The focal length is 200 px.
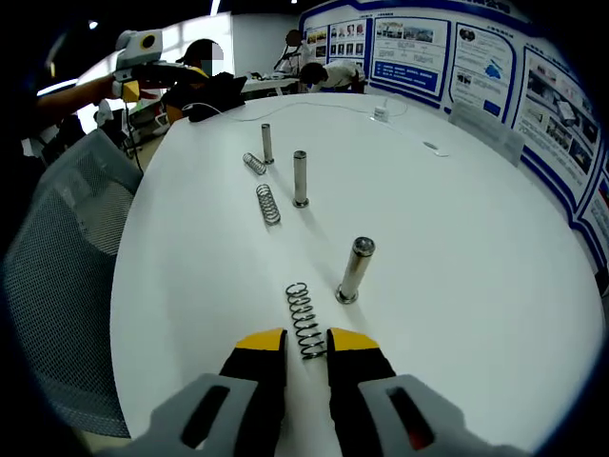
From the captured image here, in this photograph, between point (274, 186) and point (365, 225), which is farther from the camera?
point (274, 186)

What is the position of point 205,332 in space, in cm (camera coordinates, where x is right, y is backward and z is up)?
(-7.3, -11.7, -6.9)

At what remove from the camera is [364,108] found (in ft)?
1.92

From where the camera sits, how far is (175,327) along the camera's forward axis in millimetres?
117

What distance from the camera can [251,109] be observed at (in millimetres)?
546

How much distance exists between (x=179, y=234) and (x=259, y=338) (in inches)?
5.89

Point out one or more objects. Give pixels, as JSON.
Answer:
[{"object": "mesh chair", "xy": [57, 268]}]

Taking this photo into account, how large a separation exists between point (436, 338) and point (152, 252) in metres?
0.27

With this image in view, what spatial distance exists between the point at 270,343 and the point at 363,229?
0.439ft

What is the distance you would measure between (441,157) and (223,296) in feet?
1.46

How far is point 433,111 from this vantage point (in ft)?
5.25

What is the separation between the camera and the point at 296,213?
7.84 inches

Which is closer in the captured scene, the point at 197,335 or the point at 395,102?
the point at 197,335

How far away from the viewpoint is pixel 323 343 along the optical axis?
0.12 meters

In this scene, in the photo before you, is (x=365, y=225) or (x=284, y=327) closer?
(x=284, y=327)

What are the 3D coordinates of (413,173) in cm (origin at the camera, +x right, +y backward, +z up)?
(16.1, -26.7, 9.5)

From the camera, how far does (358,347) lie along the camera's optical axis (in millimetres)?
79

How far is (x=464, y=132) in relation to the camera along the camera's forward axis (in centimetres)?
60.1
